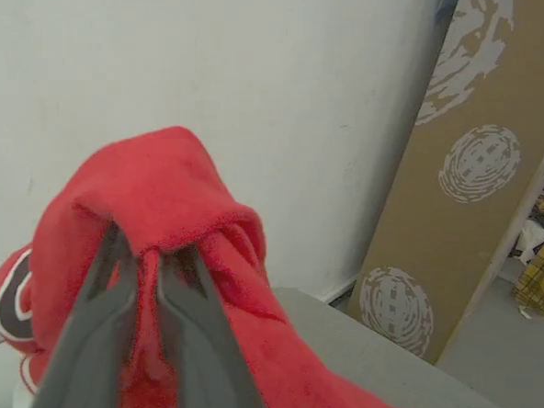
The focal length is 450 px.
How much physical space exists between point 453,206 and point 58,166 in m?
0.894

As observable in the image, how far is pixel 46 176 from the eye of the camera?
1.519 feet

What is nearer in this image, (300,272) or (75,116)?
(75,116)

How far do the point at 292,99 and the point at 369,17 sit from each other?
0.731 feet

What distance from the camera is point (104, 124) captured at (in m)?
0.495

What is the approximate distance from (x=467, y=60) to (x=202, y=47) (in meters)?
0.659

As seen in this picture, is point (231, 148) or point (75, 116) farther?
point (231, 148)

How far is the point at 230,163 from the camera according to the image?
0.713m

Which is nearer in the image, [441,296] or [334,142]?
[334,142]

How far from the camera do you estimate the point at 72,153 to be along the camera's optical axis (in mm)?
476

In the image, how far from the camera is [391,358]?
2.348 feet

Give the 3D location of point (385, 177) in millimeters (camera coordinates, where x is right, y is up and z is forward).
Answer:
(282, 68, 1248)

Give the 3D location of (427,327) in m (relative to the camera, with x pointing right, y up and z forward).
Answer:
(0.370, -0.301, 1.210)

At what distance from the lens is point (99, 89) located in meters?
0.471

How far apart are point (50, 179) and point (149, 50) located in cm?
18.8

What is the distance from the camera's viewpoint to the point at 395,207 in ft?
3.859

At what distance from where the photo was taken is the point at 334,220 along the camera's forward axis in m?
1.112
